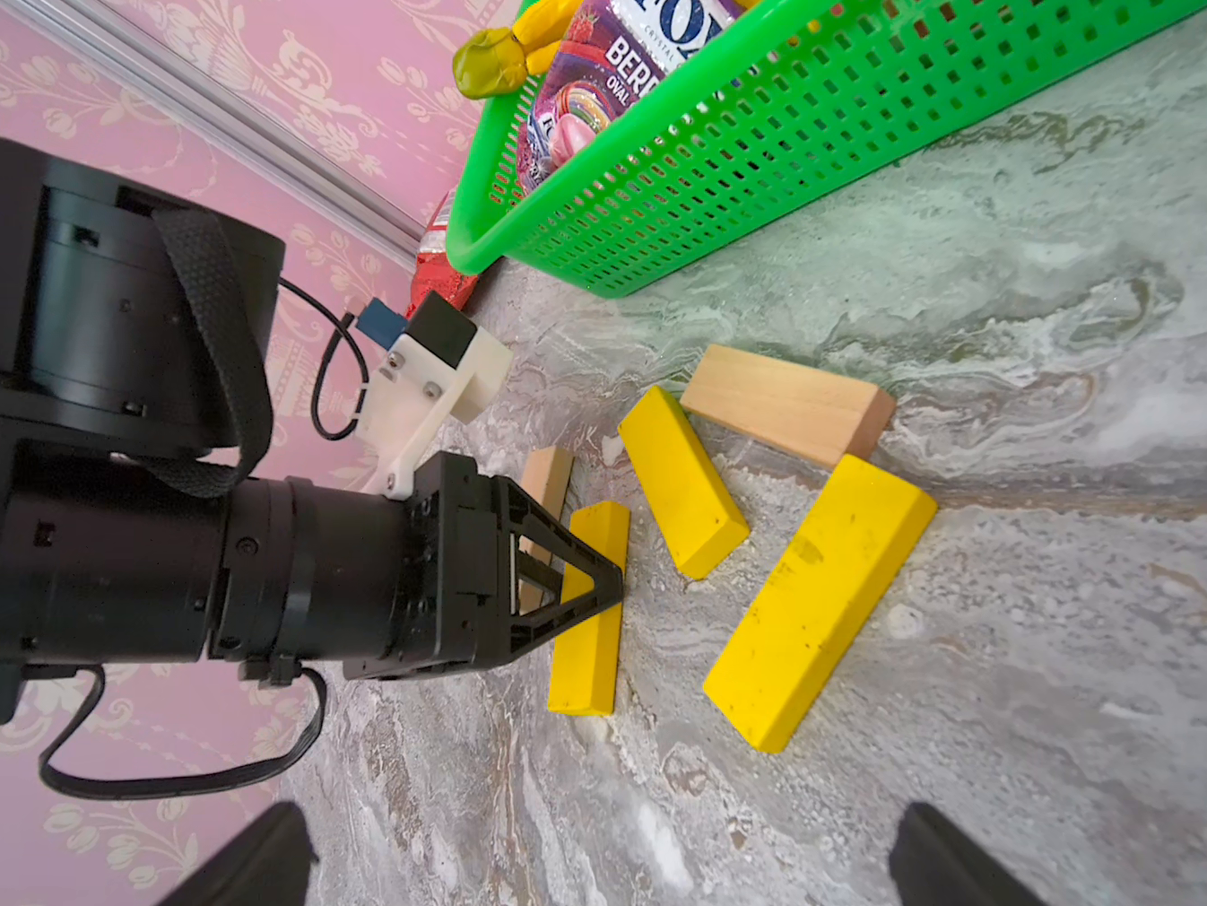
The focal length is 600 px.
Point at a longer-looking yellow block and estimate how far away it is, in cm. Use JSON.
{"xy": [871, 515], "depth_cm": 18.6}
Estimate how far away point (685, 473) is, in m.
0.26
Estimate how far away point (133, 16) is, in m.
0.55
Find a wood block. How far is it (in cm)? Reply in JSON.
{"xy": [817, 413], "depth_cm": 21.5}
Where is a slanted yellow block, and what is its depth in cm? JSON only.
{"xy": [697, 515], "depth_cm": 24.2}
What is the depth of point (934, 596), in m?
0.18
